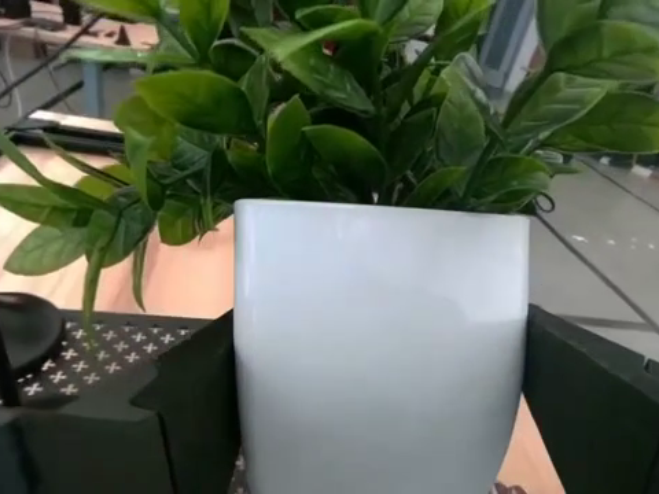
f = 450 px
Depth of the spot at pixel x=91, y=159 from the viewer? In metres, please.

Maybe 0.770 metres.

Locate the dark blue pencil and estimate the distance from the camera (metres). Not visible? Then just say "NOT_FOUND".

NOT_FOUND

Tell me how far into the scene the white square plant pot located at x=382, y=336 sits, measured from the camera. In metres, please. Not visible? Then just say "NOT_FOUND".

The depth is 0.078 metres.

